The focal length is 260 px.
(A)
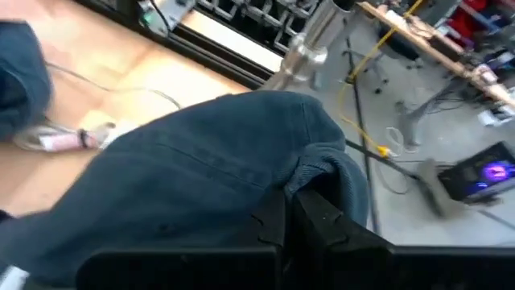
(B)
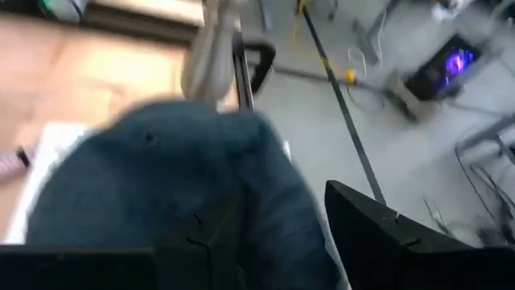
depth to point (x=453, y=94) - 7.0 feet.
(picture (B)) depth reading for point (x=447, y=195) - 5.8 feet.
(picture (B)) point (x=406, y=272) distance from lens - 0.2 feet.
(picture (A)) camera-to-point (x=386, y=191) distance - 6.3 feet.
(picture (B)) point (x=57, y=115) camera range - 1.2 feet.
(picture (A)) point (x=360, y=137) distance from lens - 7.2 feet.
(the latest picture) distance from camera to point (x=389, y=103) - 7.2 feet.
